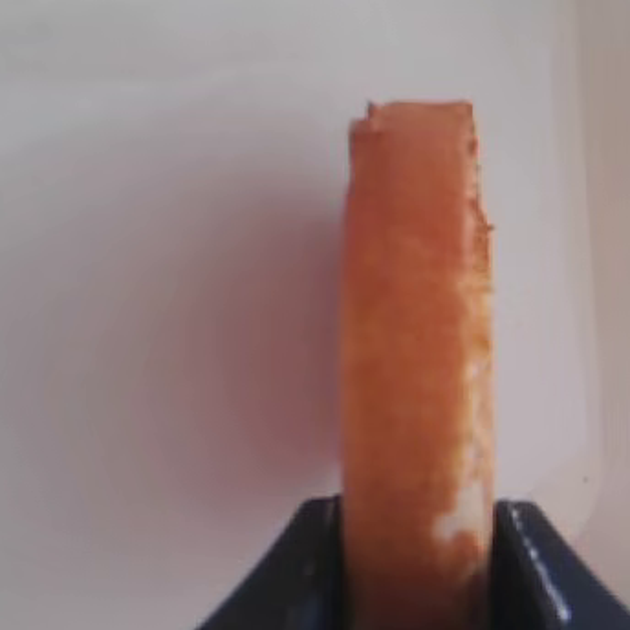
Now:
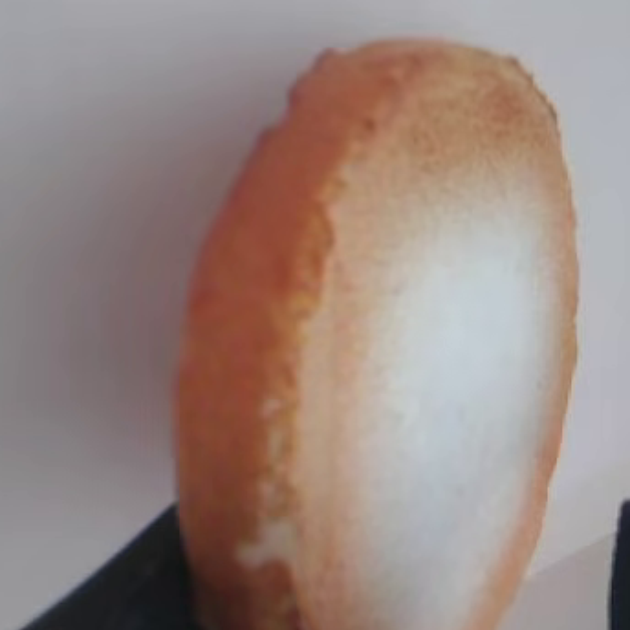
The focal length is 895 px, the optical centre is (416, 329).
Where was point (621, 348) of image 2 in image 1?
hidden
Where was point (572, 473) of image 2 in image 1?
hidden
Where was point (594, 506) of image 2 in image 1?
hidden
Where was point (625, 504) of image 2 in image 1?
on the gripper
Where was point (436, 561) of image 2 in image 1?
out of view
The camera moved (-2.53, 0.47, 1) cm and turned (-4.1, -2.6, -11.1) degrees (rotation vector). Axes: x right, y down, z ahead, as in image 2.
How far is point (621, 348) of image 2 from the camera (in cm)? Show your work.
Same point in image 1: hidden, so can't triangulate
Depth ≈ 20.1 cm
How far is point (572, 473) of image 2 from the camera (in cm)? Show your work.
Same point in image 1: hidden, so can't triangulate
Depth ≈ 21.3 cm
